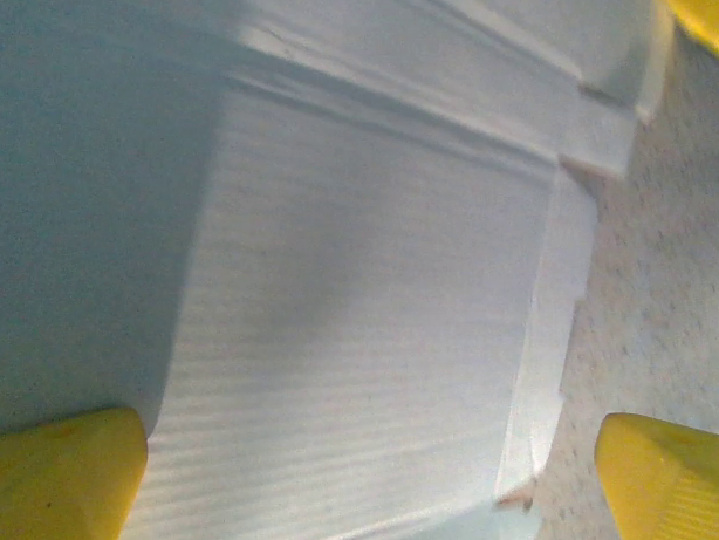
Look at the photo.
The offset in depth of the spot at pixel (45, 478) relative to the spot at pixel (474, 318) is -81 mm.
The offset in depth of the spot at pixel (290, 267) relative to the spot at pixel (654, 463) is 34 mm.
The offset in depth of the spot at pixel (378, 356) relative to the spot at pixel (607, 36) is -35 mm.
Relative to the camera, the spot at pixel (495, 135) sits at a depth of 140 mm.
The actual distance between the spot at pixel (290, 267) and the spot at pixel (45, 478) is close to 60 mm.
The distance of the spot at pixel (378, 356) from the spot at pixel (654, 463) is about 69 mm.
